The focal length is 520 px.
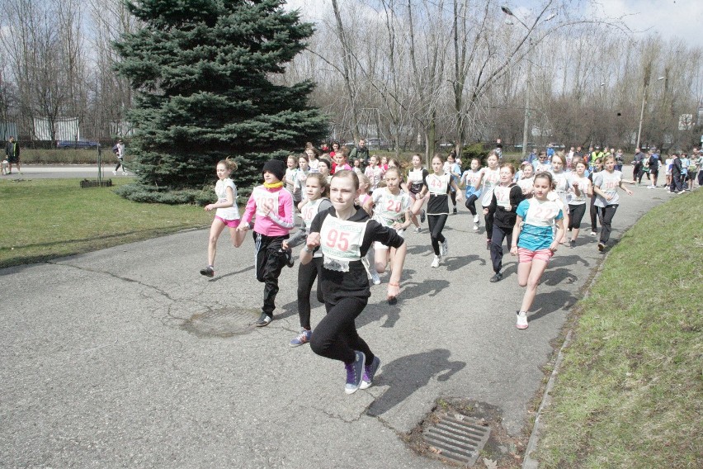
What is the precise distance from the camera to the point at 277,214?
6.05 metres

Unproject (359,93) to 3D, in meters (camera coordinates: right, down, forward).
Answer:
(0.37, -6.71, 24.81)

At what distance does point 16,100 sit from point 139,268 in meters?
42.7

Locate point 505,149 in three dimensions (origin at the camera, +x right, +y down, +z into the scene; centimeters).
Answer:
(1366, -751, 4622)

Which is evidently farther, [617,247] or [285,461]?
[617,247]

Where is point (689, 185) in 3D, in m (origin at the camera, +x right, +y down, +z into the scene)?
(17.99, -2.61, 27.72)

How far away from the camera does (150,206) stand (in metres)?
15.6

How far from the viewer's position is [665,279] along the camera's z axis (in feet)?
20.3

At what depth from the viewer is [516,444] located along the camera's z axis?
3.71m

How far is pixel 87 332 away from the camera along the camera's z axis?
562 centimetres

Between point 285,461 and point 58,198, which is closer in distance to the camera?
point 285,461

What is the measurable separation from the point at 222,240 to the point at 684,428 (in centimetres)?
929

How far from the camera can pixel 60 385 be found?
14.5 feet

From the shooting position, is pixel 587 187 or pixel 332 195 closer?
pixel 332 195

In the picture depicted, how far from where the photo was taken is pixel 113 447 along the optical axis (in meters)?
3.55

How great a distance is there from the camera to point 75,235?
10914 millimetres

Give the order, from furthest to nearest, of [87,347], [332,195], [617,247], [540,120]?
[540,120], [617,247], [87,347], [332,195]

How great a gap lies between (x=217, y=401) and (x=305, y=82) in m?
14.2

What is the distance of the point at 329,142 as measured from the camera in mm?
29906

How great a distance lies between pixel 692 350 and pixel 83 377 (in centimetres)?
505

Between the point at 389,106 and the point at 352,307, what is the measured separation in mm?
22174

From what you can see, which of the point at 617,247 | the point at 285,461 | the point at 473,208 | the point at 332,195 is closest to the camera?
the point at 285,461

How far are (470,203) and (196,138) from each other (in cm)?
836
